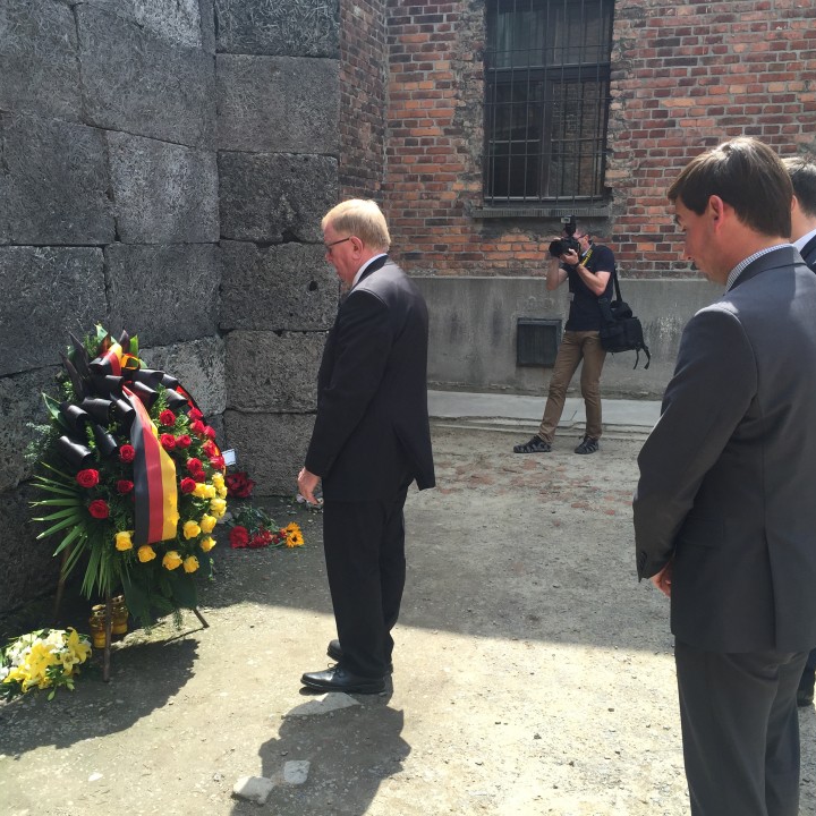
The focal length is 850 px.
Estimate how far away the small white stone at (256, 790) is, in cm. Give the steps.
Opposite edges: (234, 784), (271, 792)
Real size ≈ 13.0 cm
Size in pixels = √((271 − 234)² + (792 − 784)²) = 38 px
Depth = focal length × real size / size in pixels = 850 × 13.0 / 38 = 290.8 cm
